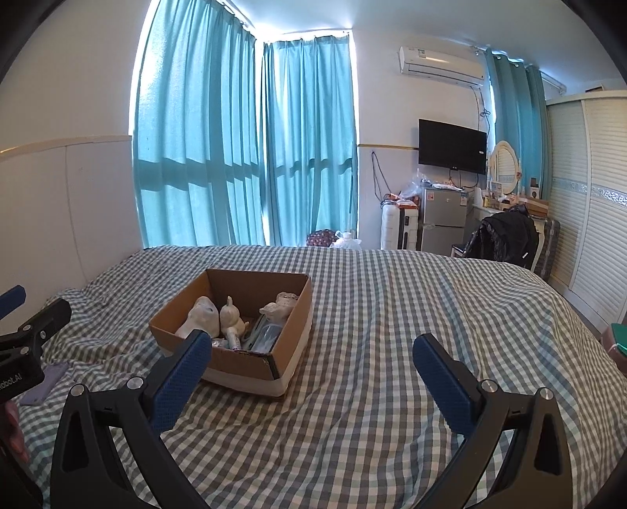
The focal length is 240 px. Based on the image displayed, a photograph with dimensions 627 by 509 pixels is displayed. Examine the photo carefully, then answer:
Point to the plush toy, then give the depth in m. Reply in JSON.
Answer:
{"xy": [202, 319], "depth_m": 0.360}

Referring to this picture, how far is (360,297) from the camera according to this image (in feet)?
1.649

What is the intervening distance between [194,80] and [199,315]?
1.466m

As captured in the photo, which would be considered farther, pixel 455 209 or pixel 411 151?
pixel 411 151

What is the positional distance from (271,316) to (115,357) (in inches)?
13.16

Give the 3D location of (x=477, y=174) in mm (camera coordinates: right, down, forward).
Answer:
(1606, -866, 1843)

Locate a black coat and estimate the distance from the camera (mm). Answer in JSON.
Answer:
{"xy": [506, 234], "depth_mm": 995}

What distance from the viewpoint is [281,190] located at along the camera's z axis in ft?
7.725

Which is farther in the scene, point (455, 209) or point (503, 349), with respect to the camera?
point (455, 209)

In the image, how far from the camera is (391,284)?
1.719 feet

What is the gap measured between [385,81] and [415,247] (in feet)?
5.257

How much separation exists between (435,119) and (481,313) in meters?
2.144

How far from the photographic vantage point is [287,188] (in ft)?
7.708

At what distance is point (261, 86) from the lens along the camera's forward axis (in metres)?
1.906

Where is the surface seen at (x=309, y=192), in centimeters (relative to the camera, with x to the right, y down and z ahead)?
(-3.9, -70.9, 237.3)

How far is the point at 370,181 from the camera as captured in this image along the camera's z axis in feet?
6.986

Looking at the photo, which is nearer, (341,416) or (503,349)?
(341,416)

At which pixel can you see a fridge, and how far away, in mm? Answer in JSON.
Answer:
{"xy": [443, 217], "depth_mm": 1737}

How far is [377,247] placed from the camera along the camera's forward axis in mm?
2323

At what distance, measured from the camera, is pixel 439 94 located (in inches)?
64.98
